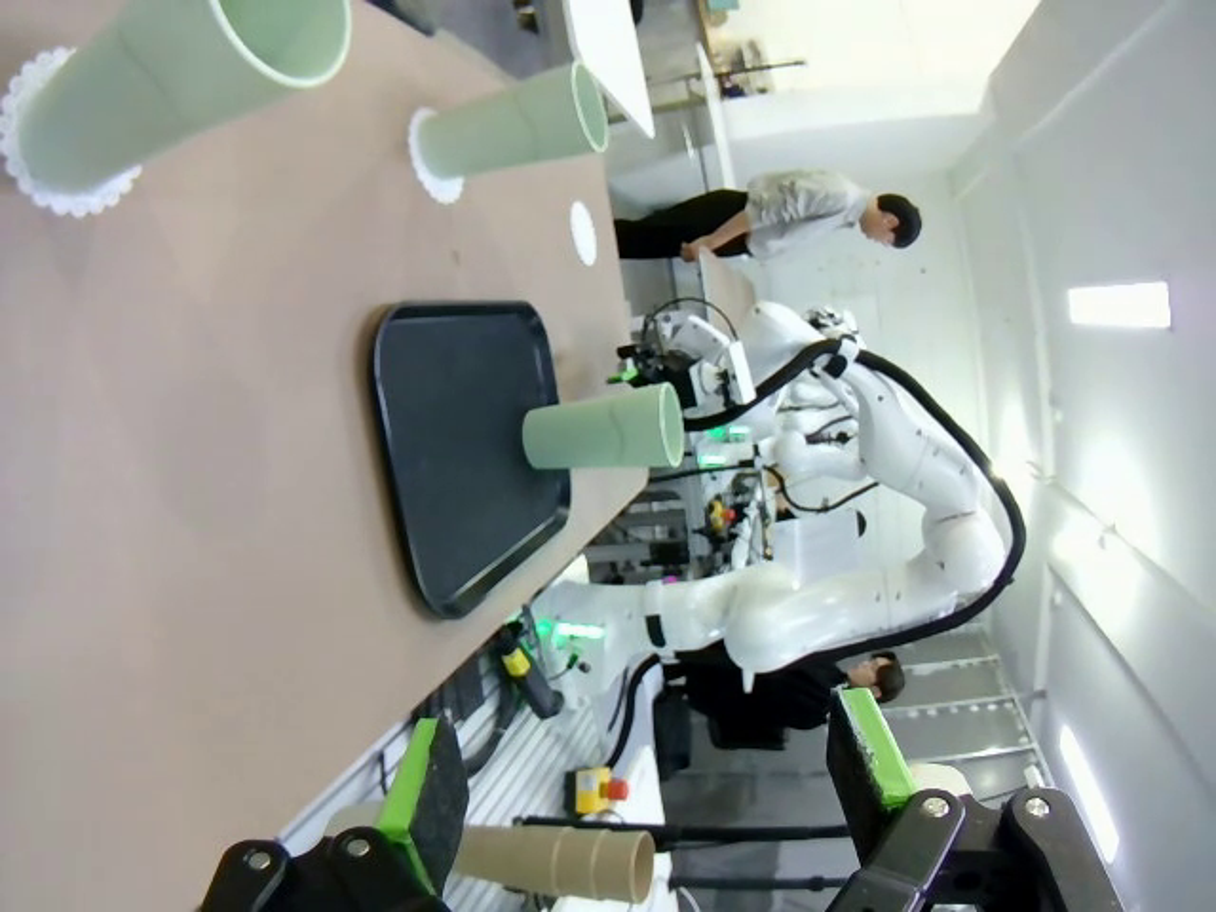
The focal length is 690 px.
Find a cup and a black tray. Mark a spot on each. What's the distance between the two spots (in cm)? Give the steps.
Cup: pixel (631, 428), depth ~ 68.7 cm
Black tray: pixel (462, 371), depth ~ 63.4 cm
Gap across the image ~ 16.7 cm
Depth gap = 68.7 - 63.4 = 5.3 cm
Straight-line distance = sqrt(gap across the image**2 + depth gap**2) = sqrt(16.7**2 + 5.3**2) = 17.5 cm
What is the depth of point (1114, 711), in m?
2.678
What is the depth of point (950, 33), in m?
3.915
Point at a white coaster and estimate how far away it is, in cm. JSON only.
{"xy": [103, 200], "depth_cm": 27.4}
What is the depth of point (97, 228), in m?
0.273
